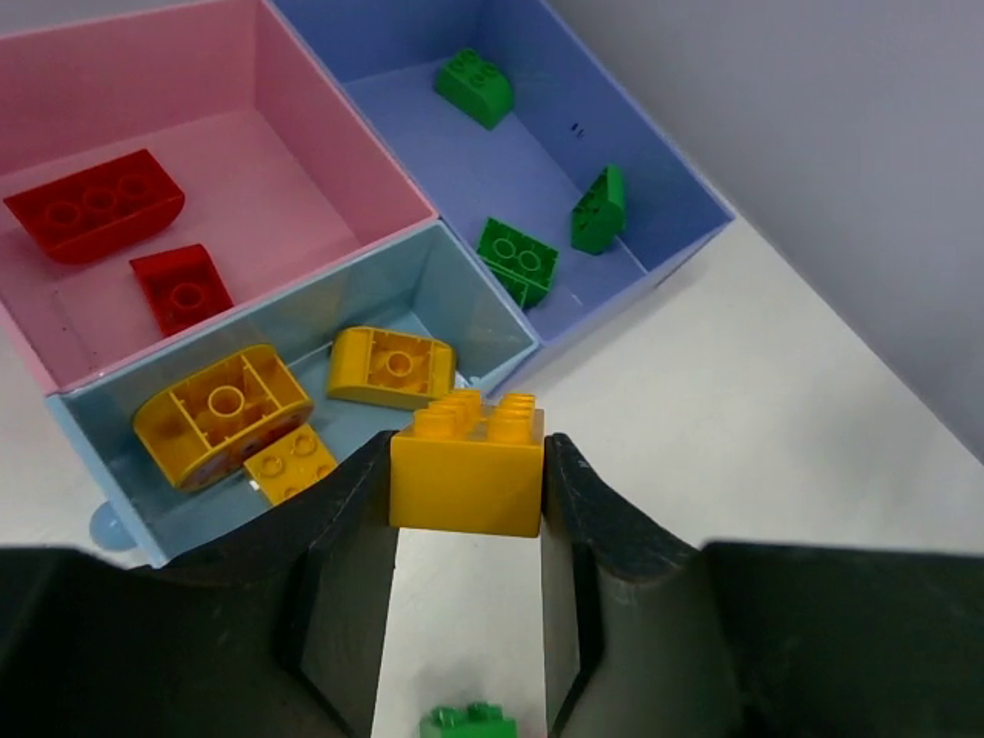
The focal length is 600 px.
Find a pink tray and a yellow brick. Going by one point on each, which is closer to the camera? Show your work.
Pink tray: pixel (209, 85), depth ≈ 31.0 cm
Yellow brick: pixel (466, 472), depth ≈ 11.9 cm
Comparison: 11.9 < 31.0
Answer: yellow brick
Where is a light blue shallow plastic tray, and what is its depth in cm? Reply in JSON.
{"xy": [418, 285], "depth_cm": 30.6}
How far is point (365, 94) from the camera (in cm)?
37.8
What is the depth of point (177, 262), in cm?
26.6
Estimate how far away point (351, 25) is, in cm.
34.0
